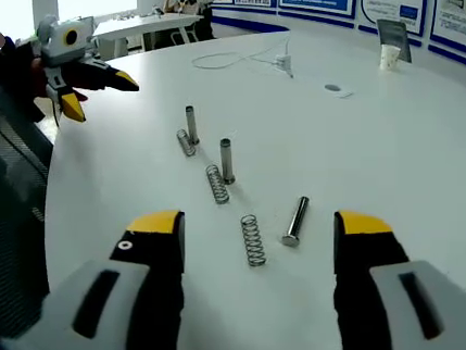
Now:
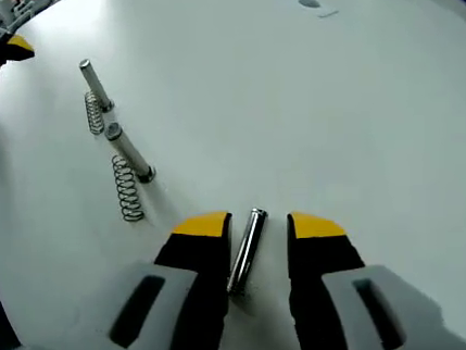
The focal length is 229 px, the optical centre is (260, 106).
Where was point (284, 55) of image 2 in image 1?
[316, 122]
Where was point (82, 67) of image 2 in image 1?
[189, 110]
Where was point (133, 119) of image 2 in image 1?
[217, 150]
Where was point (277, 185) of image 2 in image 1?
[313, 188]
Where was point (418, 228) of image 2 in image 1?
[407, 218]
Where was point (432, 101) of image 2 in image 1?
[421, 148]
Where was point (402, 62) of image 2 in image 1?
[399, 125]
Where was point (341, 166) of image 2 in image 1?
[352, 181]
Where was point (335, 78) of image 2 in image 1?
[349, 136]
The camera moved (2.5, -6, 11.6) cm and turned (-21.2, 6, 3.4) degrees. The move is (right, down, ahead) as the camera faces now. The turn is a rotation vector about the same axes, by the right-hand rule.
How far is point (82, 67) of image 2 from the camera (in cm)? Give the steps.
Same point in image 1: (189, 110)
Lens distortion: too large to triangulate
Depth by eye: about 15.0 cm
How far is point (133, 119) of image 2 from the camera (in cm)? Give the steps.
Same point in image 1: (217, 150)
Lens distortion: too large to triangulate
Depth by eye: about 18.6 cm
